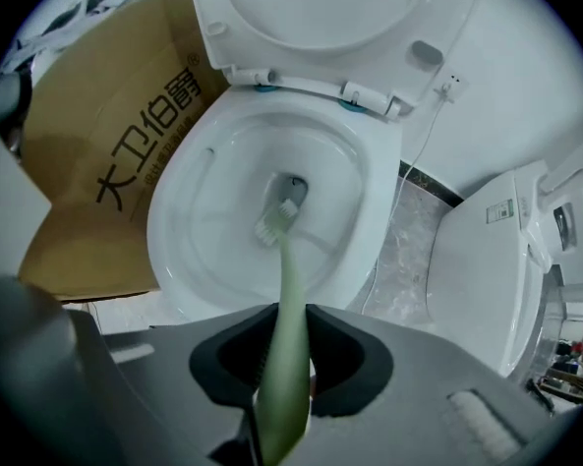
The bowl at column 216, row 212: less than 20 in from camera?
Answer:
Yep.
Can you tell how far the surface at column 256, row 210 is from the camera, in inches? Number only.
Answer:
14.1
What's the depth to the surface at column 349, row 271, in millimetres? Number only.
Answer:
161
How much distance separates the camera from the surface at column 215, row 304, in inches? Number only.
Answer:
6.6
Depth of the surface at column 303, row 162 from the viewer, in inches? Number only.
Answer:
12.9
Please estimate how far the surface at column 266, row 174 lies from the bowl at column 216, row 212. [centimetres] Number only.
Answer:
15.8
